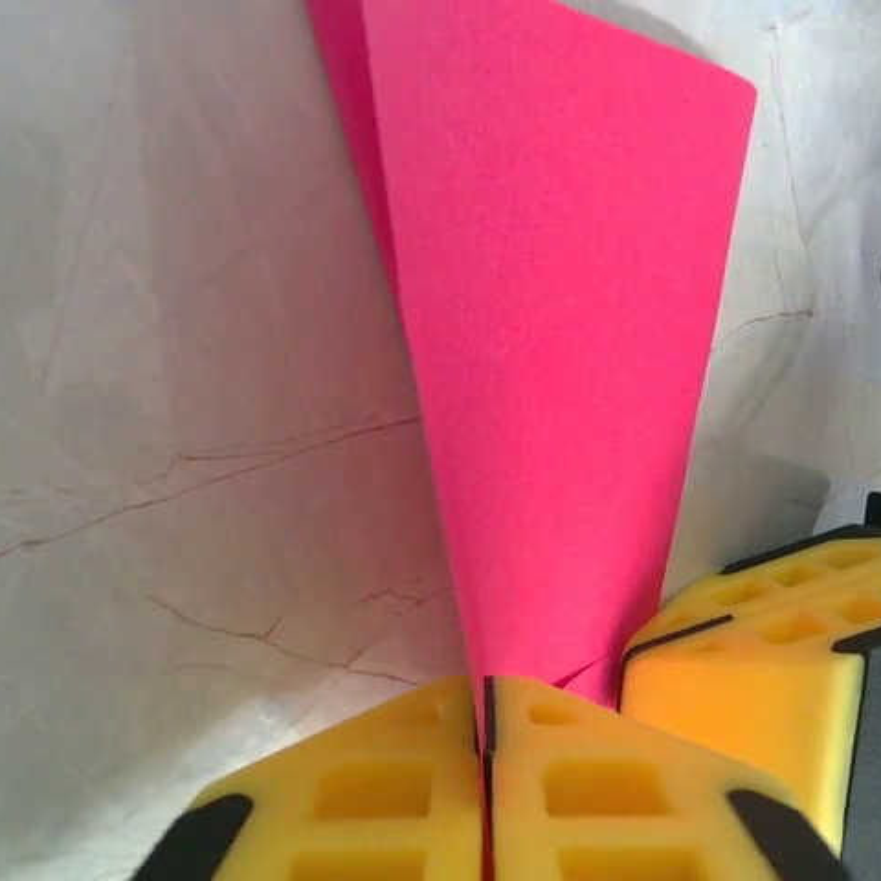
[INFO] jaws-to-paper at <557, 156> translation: 0.4 inches to the right, 2.5 inches up, 1.6 inches forward.
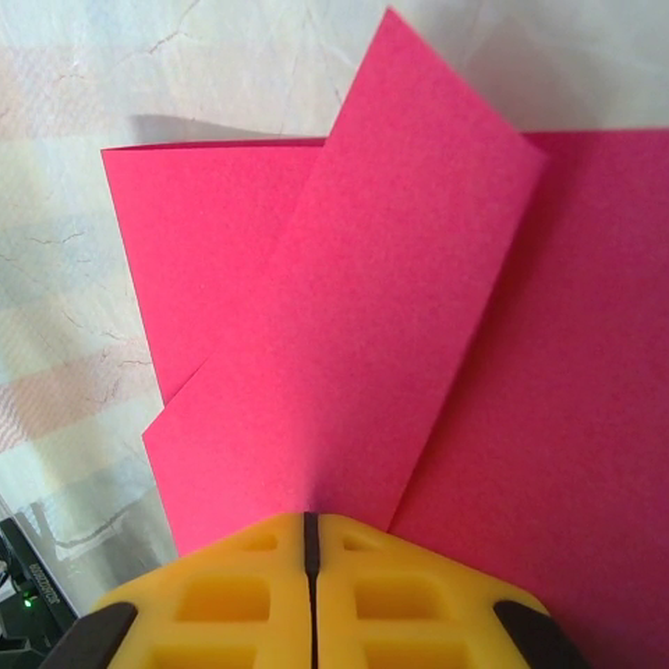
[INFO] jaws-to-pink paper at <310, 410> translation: 0.0 inches to the left, 1.1 inches up, 0.0 inches back.
